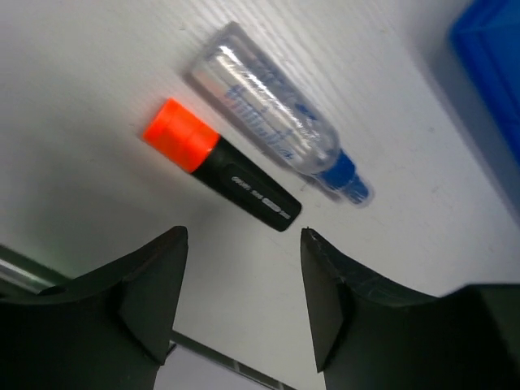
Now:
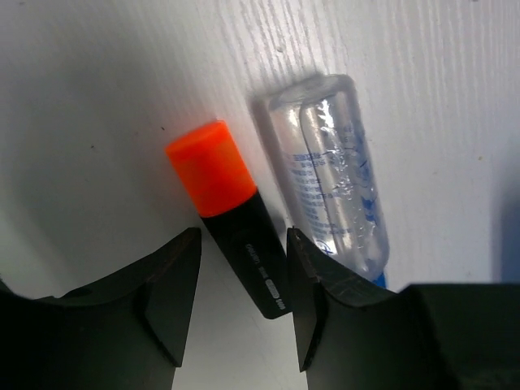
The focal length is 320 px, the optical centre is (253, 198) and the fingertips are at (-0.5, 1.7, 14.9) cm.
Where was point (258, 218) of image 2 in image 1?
[233, 155]
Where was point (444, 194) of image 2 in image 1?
[371, 73]
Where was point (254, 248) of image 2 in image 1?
[241, 178]
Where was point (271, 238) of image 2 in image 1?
[250, 165]
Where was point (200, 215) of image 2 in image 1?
[187, 172]
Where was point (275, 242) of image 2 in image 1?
[254, 168]
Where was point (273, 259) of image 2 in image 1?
[260, 181]
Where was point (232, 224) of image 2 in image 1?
[213, 167]
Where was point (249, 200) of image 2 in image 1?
[217, 144]
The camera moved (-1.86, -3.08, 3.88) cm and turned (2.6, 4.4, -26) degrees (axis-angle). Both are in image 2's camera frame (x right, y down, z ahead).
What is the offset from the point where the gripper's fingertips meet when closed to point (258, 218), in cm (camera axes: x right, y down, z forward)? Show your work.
Same point in image 1: (233, 155)
Lens distortion: small
With the camera's turn undone = (233, 155) rotated by (-2.6, -4.4, 26) degrees = (227, 159)
Shift in y = 159 - 218 = -59 px
Pixels from centre = 159 - 198 = -39 px
Depth = (focal length * move down - pixels from centre * move ahead) / shift = (320 * (-3.08) - (-39) * 3.88) / (-59) = (-985.6 - (-151.32)) / (-59) = -834.28 / (-59) = 14.1 cm
Right of the camera = (x - centre x) * depth / focal length = (258 - 253) * 14.1 / 320 = 0.2 cm
Down from the camera = (y - centre y) * depth / focal length = (218 - 198) * 14.1 / 320 = 0.9 cm
Offset = (right, down, depth) - fingertips = (0.2, 0.9, 14.1) - (-0.5, 1.7, 14.9) = (0.7, -0.8, -0.8) cm
Between the fingers? maybe
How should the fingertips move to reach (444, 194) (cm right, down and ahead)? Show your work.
Same point in image 1: (371, 73)
Lens distortion: small
With the camera's turn undone = (371, 73) rotated by (-2.6, -4.4, 26) degrees = (381, 148)
Shift in x = 381 - 444 = -63 px
Pixels from centre = 381 - 253 = 128 px
Depth = (focal length * move right - pixels from centre * move ahead) / shift = (320 * (-1.86) - 128 * 3.88) / (-63) = (-595.2 - 496.64) / (-63) = -1091.84 / (-63) = 17.3 cm
Right of the camera = (x - centre x) * depth / focal length = (444 - 253) * 17.3 / 320 = 10.3 cm
Down from the camera = (y - centre y) * depth / focal length = (194 - 198) * 17.3 / 320 = -0.2 cm
Offset = (right, down, depth) - fingertips = (10.3, -0.2, 17.3) - (-0.5, 1.7, 14.9) = (10.8, -1.9, 2.4) cm
Between the fingers? no
